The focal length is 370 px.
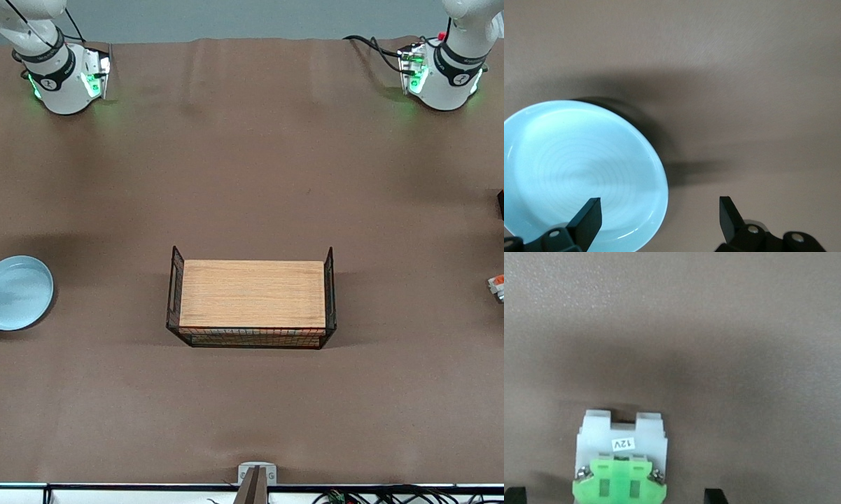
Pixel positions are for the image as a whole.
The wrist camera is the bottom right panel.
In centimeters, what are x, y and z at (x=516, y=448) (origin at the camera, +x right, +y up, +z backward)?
(-7.3, -3.3, -16.4)

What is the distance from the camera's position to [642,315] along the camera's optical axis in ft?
0.535

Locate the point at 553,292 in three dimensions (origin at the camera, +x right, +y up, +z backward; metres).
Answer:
(-0.053, 0.038, -0.157)

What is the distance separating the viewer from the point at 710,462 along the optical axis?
17.7 centimetres

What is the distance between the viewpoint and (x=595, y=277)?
0.158m

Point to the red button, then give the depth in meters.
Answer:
(618, 485), 0.144 meters

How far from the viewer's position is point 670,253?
0.161m

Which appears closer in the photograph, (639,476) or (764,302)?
(639,476)

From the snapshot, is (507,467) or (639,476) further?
(507,467)

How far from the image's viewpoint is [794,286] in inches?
6.68

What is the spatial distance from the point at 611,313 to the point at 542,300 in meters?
0.031

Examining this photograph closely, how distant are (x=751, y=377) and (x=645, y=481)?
0.227 feet

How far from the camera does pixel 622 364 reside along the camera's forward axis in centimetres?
16.5

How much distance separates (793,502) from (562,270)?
0.511 ft

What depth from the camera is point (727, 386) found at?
173 mm

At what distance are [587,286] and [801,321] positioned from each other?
3.88 inches

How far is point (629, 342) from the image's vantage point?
0.164 m

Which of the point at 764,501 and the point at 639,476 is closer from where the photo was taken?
the point at 639,476
